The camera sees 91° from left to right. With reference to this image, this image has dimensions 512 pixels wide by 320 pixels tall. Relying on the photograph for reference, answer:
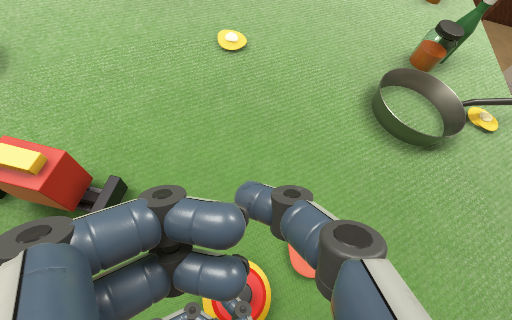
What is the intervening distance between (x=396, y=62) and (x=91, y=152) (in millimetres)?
918

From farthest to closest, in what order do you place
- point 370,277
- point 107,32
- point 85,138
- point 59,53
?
point 107,32 > point 59,53 > point 85,138 > point 370,277

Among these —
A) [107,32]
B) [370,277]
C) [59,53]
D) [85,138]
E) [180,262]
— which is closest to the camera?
[370,277]

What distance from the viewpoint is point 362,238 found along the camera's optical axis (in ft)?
0.26

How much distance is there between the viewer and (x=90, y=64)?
25.46 inches

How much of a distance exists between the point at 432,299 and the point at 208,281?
1.932 feet

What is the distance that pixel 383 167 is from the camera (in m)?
0.62

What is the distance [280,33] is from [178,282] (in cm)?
86.5

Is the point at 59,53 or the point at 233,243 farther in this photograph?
the point at 59,53

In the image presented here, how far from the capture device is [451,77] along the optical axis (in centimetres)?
83.6

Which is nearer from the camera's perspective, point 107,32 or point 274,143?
point 274,143

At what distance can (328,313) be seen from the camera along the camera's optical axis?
17.88 inches

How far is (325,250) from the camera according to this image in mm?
78

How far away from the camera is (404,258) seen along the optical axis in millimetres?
522

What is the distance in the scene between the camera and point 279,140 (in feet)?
2.03

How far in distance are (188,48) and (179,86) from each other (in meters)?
0.15

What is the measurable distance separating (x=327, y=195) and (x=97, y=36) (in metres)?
0.74

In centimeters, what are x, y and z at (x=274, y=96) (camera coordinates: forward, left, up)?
(68.4, -5.0, 17.2)

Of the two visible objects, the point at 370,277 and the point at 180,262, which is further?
the point at 180,262

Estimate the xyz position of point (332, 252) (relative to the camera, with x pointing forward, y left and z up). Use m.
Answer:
(0.075, -0.023, -0.028)

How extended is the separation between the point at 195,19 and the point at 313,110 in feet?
1.56

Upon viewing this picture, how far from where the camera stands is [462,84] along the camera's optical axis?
827 mm

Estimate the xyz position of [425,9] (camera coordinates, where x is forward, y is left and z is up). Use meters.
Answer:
(1.027, -0.690, 0.613)
